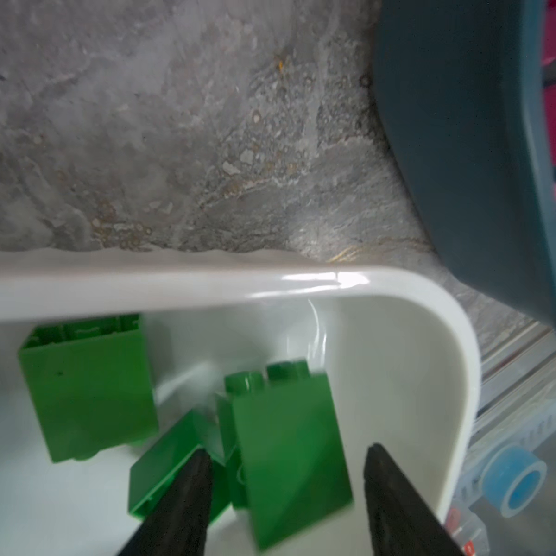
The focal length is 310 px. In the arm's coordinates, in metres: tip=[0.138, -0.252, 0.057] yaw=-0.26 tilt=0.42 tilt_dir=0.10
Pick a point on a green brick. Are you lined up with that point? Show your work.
Green brick: pixel (285, 423)
Where the gripper would land: (284, 467)
Error right in the picture ≈ 0.001 m
Error up in the picture ≈ 0.015 m
Picture right, in the arm's axes = (cos(yaw), sin(yaw)) = (cos(-0.26), sin(-0.26)) = (0.966, -0.257)
Picture up, in the arm's axes = (-sin(yaw), cos(yaw)) = (0.257, 0.966)
Move = error right × picture right + error up × picture up = 0.001 × (0.966, -0.257) + 0.015 × (0.257, 0.966) = (0.005, 0.014) m
New position = tip + move = (0.138, -0.252) + (0.005, 0.014) = (0.143, -0.238) m
Length of the move = √(0.005² + 0.014²) = 0.015 m
Lined up (within 0.02 m)? 0.015 < 0.02, so yes
